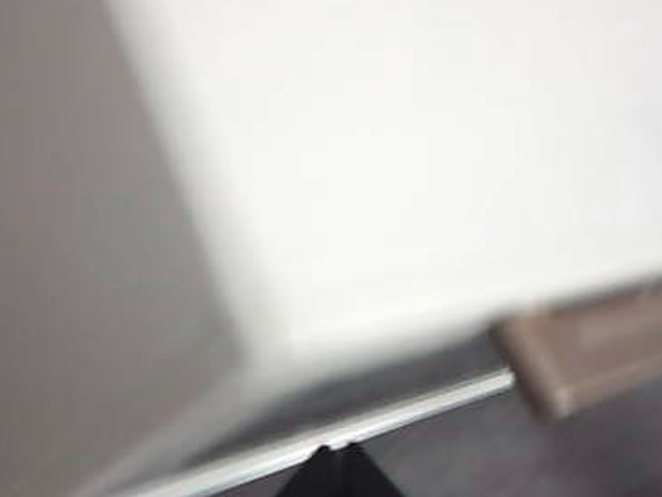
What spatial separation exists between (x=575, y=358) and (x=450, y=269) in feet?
0.185

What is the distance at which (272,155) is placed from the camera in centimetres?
15.5

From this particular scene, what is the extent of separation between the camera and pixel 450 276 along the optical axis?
0.553 ft

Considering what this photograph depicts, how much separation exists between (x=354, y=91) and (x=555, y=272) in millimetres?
64

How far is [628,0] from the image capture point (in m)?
0.292

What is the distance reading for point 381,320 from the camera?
15.5 cm

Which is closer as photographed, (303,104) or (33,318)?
(303,104)

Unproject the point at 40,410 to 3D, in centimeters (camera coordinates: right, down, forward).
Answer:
(-7.4, 4.1, 21.0)

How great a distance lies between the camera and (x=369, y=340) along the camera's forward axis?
0.157m

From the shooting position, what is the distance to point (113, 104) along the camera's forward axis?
15.8cm

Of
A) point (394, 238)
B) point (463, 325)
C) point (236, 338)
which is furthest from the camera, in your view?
point (463, 325)

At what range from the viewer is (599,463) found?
1.626 feet

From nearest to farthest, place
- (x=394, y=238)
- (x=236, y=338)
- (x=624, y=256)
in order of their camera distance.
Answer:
(x=236, y=338)
(x=394, y=238)
(x=624, y=256)

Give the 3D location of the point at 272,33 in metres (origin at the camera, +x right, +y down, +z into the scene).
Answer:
(-0.012, -0.045, 0.172)

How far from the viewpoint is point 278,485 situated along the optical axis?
1.191 ft

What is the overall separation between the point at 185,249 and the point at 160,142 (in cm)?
2.0

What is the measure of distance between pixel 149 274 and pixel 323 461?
6.0 centimetres

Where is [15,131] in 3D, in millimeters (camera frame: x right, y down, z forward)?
(-73, -27, 193)

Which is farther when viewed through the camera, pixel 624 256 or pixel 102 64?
pixel 624 256

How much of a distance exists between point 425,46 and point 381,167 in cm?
4.7

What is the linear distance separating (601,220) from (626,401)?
1.213ft

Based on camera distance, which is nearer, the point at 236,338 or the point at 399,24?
the point at 236,338

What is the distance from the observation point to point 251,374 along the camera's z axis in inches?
5.74
